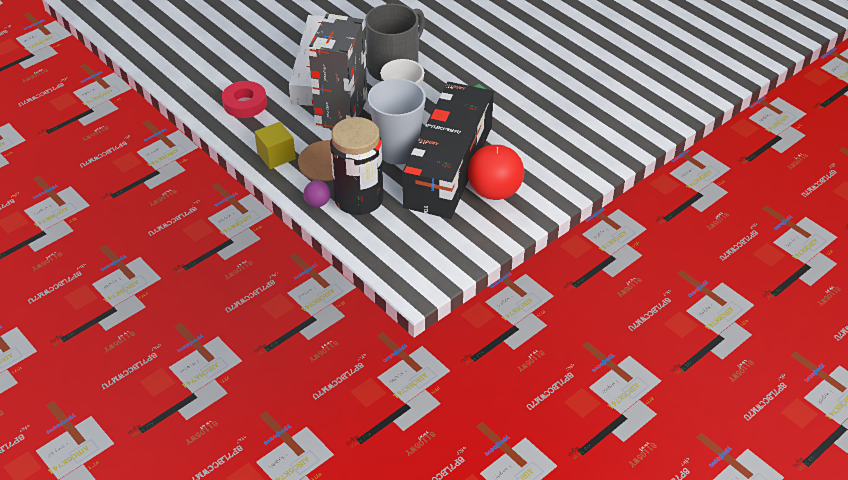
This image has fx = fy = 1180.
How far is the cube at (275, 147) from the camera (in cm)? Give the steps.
Real span ≈ 6.1 cm
Edge pixels: (267, 126), (282, 163)
Span in pixels = sqrt((282 - 267)^2 + (163 - 126)^2) = 40 px
Distance from the camera = focal length * real span / span in pixels = 1180 * 6.1 / 40 = 179.9 cm
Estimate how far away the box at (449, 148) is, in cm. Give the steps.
Real span ≈ 8.2 cm
Edge pixels: (420, 136), (470, 158)
Span in pixels = sqrt((470 - 420)^2 + (158 - 136)^2) = 55 px
Distance from the camera = focal length * real span / span in pixels = 1180 * 8.2 / 55 = 175.9 cm
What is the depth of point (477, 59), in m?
1.99
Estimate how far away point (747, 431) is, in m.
2.52
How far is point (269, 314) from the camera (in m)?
2.74
